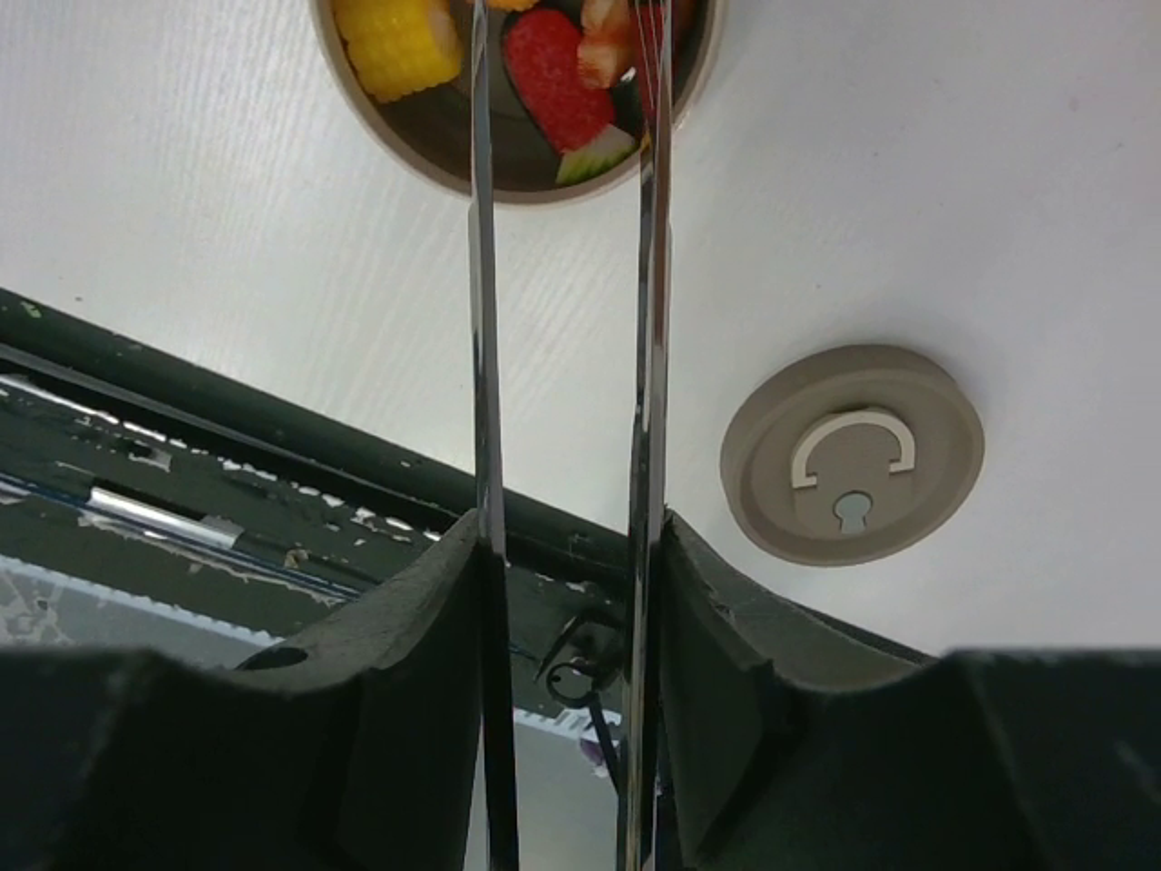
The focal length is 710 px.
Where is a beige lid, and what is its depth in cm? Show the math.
Pixel: (853, 452)
Edges: (728, 496), (974, 414)
Span in pixels = sqrt((974 - 728)**2 + (496 - 414)**2) = 259 px
Real span ~ 11.1 cm
Depth = focal length * real span / span in pixels = 710 * 11.1 / 259 = 30.4 cm
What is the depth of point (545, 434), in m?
0.330
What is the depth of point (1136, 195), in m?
0.268
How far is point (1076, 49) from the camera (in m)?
0.239
